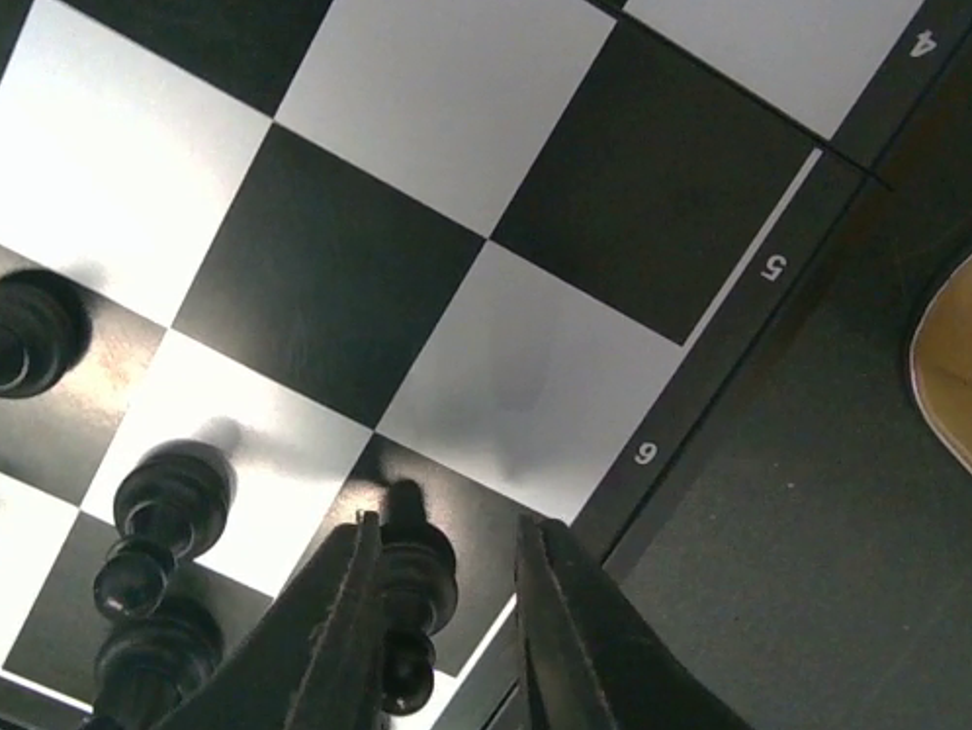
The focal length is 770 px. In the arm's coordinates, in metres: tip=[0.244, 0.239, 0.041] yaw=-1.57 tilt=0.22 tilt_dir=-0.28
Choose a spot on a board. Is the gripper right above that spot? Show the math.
Board: pixel (429, 145)
Where the gripper would land: (443, 496)
Offset right in the picture ≈ -0.002 m
Offset up in the picture ≈ 0.050 m
Picture right, in the arm's axes = (cos(yaw), sin(yaw)) = (cos(-1.57), sin(-1.57)) = (0.001, -1.000)
Picture up, in the arm's axes = (-sin(yaw), cos(yaw)) = (1.000, 0.001)
Move = offset right × picture right + offset up × picture up = -0.002 × (0.001, -1.000) + 0.050 × (1.000, 0.001) = (0.050, 0.002) m
New position = tip + move = (0.244, 0.239) + (0.050, 0.002) = (0.294, 0.241) m
Distance to move = √(0.050² + 0.002²) = 0.050 m
Lined up (within 0.02 m)? 0.050 ≥ 0.02, so no
